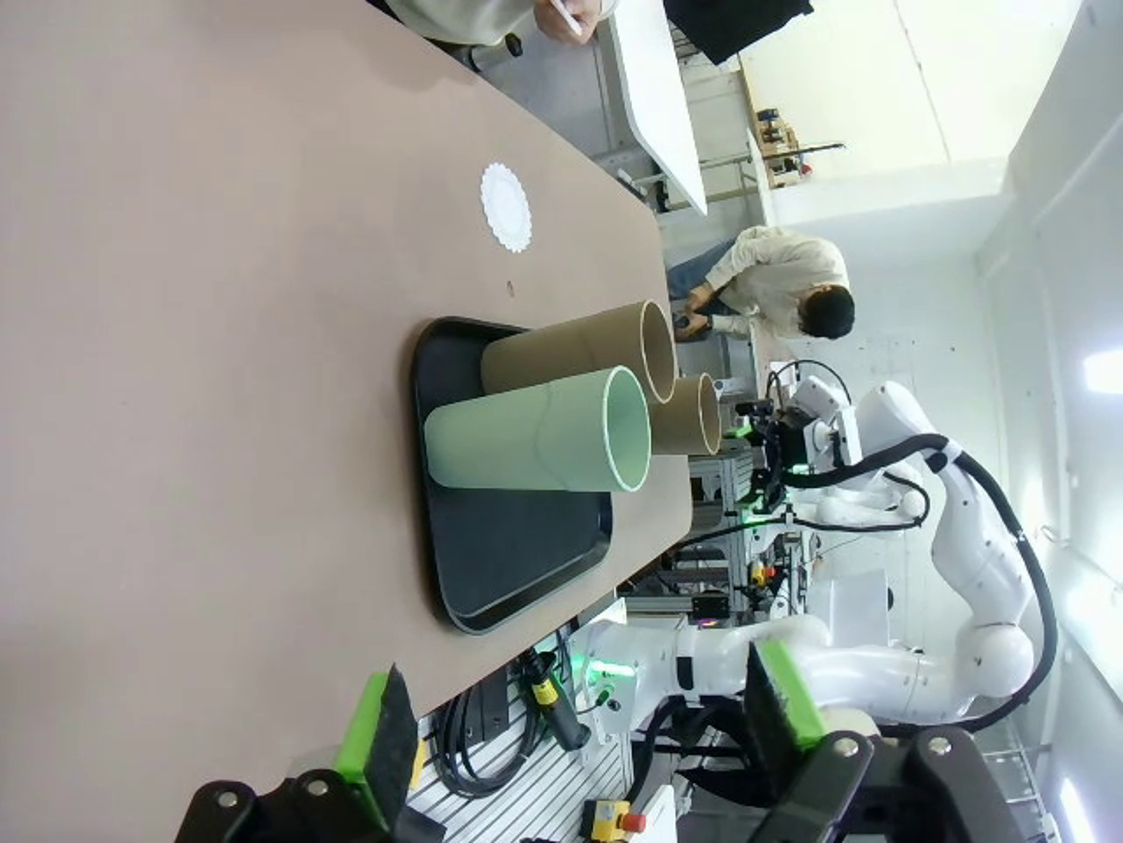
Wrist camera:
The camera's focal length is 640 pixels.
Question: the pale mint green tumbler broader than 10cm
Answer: No.

